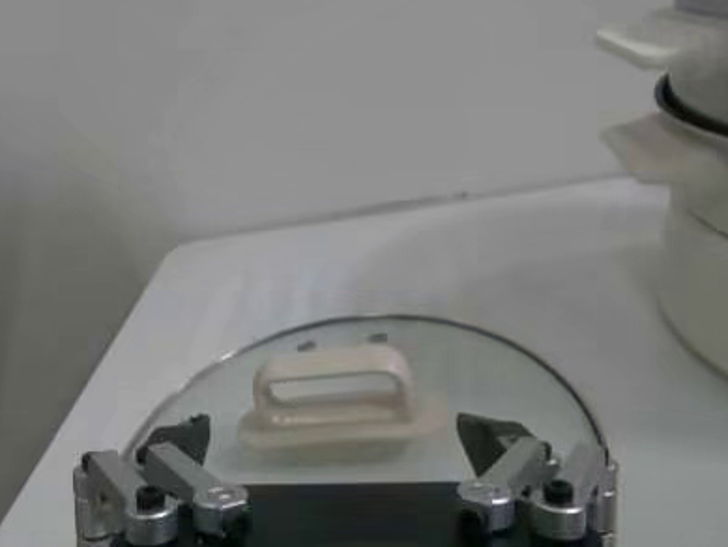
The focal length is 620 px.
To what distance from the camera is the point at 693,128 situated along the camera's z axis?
33.2cm

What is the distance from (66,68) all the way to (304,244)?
0.979ft

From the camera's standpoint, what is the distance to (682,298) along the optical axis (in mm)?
392

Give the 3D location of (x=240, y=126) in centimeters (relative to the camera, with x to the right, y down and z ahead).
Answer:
(-12.9, -15.1, 62.6)

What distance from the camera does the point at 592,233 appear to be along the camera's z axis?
55.9 centimetres

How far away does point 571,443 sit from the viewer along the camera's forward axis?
345 mm

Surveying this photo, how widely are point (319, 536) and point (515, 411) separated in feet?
0.802

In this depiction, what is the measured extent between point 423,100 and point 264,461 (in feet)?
1.309

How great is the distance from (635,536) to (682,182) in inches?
6.93

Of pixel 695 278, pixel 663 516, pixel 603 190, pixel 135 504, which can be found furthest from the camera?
pixel 603 190

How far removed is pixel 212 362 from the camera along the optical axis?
1.516ft

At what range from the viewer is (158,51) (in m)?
0.589

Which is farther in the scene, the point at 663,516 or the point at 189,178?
the point at 189,178

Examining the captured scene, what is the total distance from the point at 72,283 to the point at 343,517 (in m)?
0.652

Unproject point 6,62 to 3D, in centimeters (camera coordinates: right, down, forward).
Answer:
(-36.3, -21.4, 58.9)

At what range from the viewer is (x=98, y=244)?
68.6cm

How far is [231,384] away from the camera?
429 mm

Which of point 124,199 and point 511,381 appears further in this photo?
point 124,199

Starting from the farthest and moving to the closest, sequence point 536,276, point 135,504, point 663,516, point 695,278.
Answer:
1. point 536,276
2. point 695,278
3. point 663,516
4. point 135,504

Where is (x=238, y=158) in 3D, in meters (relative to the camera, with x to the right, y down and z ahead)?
(-0.134, -0.121, 0.642)

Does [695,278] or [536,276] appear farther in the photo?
[536,276]

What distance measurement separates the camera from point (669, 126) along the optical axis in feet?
1.179

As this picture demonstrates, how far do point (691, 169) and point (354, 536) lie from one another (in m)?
0.269
